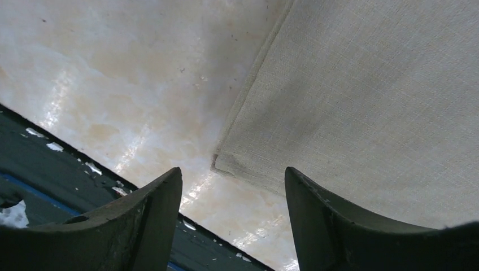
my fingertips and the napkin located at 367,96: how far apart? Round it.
Approximately 9 cm.

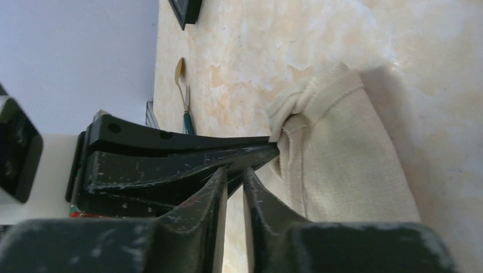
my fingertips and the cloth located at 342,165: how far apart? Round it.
Approximately 6 cm.

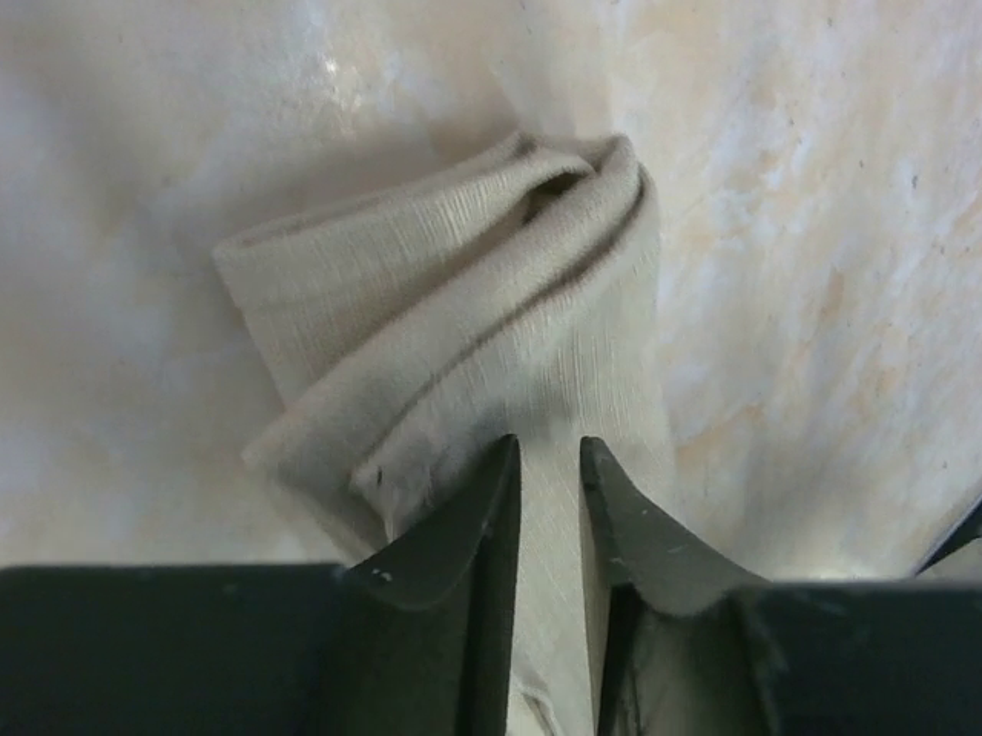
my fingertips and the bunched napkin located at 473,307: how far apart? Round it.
Approximately 4 cm.

